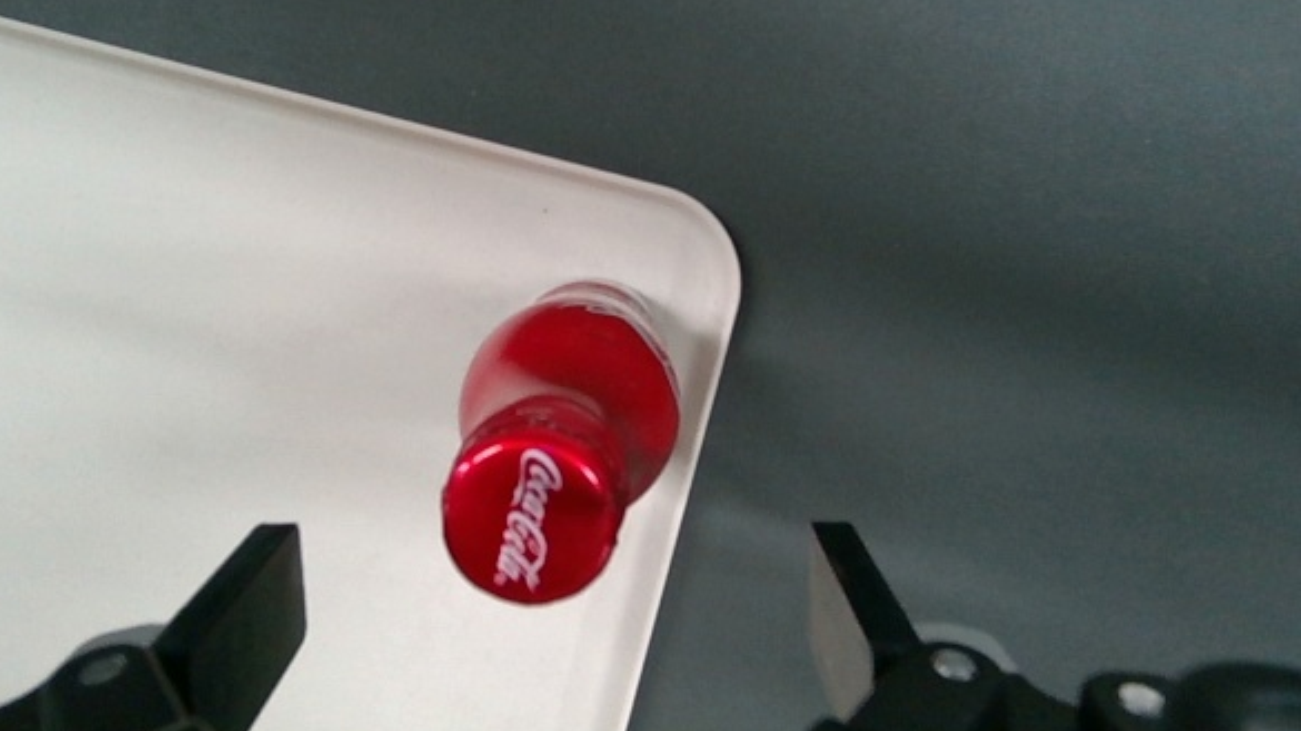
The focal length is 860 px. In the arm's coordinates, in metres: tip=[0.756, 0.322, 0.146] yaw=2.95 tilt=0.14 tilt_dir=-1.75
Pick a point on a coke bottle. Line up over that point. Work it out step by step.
Coke bottle: at (557, 456)
Spot straight below the gripper: (545, 539)
Offset right in the picture ≈ 0.003 m
Offset up in the picture ≈ 0.020 m
Picture right, in the arm's axes = (cos(yaw), sin(yaw)) = (cos(2.95), sin(2.95)) = (-0.982, 0.190)
Picture up, in the arm's axes = (-sin(yaw), cos(yaw)) = (-0.190, -0.982)
Move = offset right × picture right + offset up × picture up = 0.003 × (-0.982, 0.190) + 0.020 × (-0.190, -0.982) = (-0.007, -0.019) m
New position = tip + move = (0.756, 0.322) + (-0.007, -0.019) = (0.749, 0.303) m
Length of the move = √((-0.007)² + (-0.019)²) = 0.02025 m
Lined up before moving (within 0.02 m)? 0.02025 ≥ 0.02, so no
